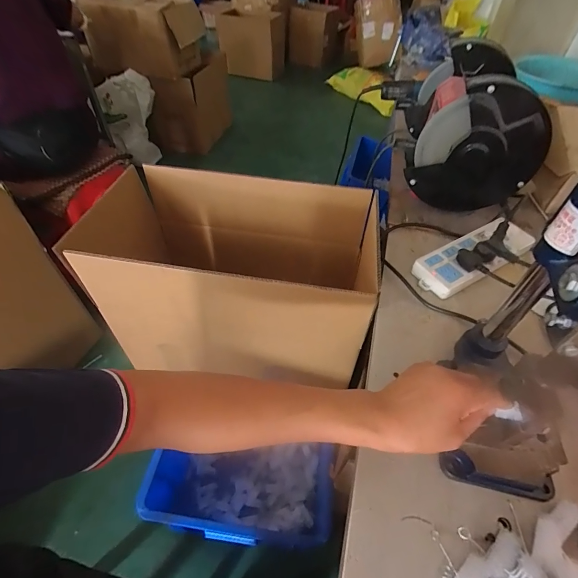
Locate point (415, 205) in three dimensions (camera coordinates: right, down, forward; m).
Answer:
(0.266, -0.176, 0.711)

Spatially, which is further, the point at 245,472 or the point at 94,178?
the point at 94,178

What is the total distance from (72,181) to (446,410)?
1.183 meters

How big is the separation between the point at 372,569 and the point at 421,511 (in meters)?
0.076

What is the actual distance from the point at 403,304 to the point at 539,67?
1243 millimetres

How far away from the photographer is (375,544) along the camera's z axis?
337 mm

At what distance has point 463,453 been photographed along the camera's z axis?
0.372 m

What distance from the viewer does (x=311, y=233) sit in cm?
83.6

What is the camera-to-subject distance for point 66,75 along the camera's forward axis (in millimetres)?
887

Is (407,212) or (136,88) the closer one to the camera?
(407,212)

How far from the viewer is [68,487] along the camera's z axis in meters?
0.923

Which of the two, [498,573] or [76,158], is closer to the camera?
[498,573]

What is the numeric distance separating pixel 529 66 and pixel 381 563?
154.0 cm

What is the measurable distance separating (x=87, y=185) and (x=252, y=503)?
3.557 ft

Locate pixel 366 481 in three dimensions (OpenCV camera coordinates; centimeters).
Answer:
(8.5, 21.1, 37.2)

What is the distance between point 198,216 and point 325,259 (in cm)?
34.1

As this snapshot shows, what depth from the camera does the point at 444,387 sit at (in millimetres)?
312

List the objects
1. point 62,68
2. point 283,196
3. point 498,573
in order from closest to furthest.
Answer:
point 498,573 → point 283,196 → point 62,68

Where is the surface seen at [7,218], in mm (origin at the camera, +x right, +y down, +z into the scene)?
(-715, -178, 862)

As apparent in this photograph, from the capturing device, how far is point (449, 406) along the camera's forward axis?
0.992ft

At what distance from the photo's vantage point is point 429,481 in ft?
1.230

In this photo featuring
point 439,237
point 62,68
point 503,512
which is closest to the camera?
point 503,512

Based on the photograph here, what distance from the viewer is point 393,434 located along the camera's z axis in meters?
0.317
